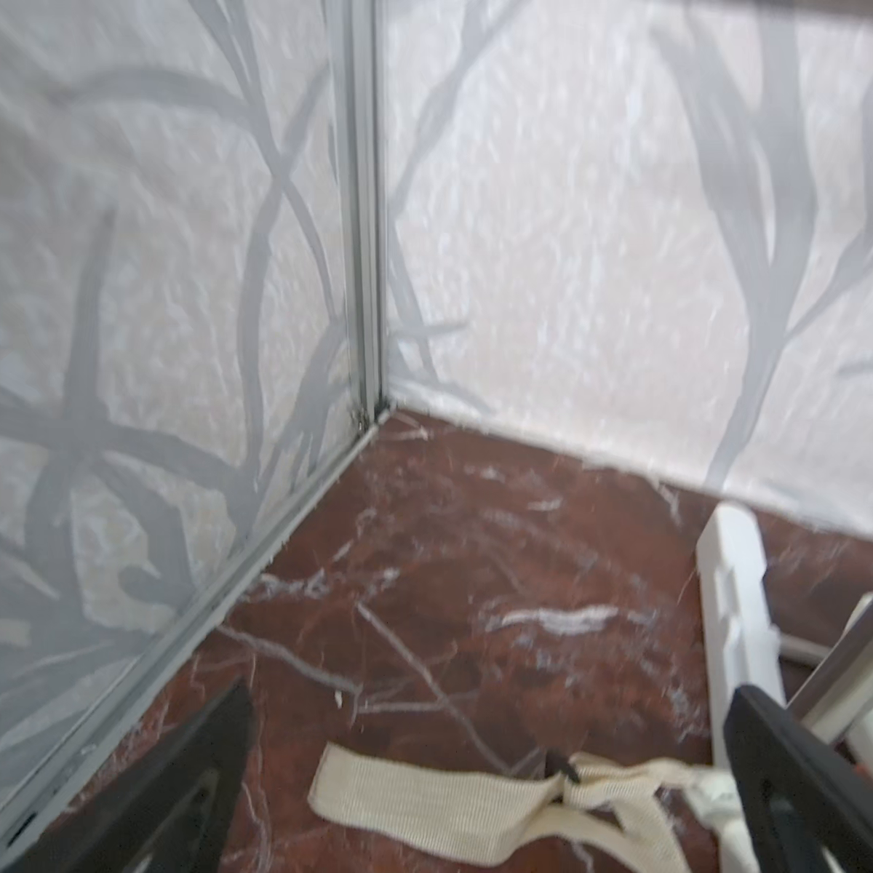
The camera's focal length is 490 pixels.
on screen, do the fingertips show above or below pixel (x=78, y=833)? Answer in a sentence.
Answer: In the camera image, the fingertips are above pixel (x=78, y=833).
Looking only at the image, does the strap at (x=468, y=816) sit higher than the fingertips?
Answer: No.
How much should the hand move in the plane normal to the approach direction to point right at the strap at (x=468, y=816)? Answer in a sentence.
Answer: To center the strap at (x=468, y=816) on the tool axis, the gripper moves 0.9 cm to the left and 17.1 cm down.
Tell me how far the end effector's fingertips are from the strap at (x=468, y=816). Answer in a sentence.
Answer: The gap from the gripper tips to the strap at (x=468, y=816) is around 18.5 cm.
